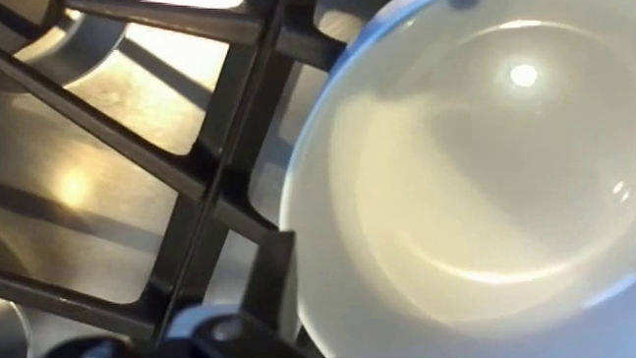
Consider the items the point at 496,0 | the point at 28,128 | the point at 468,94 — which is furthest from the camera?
the point at 28,128

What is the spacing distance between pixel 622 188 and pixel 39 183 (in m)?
0.288

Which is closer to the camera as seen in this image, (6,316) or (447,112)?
(447,112)

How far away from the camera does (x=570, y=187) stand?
29.3 centimetres

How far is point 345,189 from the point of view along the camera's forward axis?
0.271 metres

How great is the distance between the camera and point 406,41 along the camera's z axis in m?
0.248

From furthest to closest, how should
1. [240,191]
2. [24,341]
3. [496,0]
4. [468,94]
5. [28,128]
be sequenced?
[24,341] > [28,128] > [240,191] > [468,94] > [496,0]

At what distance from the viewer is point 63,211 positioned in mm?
396

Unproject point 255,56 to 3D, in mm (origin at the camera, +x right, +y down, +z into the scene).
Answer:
(-26, -50, 298)

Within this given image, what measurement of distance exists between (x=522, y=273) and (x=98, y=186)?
22.3 cm

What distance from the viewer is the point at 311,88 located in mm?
323

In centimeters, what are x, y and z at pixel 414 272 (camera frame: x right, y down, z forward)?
(3.9, 3.8, 29.3)

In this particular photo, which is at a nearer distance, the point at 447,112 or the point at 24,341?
the point at 447,112

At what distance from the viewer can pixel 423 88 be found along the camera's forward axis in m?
0.274

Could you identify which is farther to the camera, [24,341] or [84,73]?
[24,341]

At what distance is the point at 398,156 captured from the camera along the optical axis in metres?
0.283

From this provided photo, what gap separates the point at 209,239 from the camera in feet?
1.105

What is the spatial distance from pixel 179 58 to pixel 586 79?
0.187m

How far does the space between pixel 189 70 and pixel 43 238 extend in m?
0.133

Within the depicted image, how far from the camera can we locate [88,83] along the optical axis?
0.355 m

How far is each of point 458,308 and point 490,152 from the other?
0.215 ft

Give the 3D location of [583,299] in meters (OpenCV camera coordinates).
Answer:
(0.110, 0.050, 0.293)

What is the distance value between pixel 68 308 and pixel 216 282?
7.5 cm
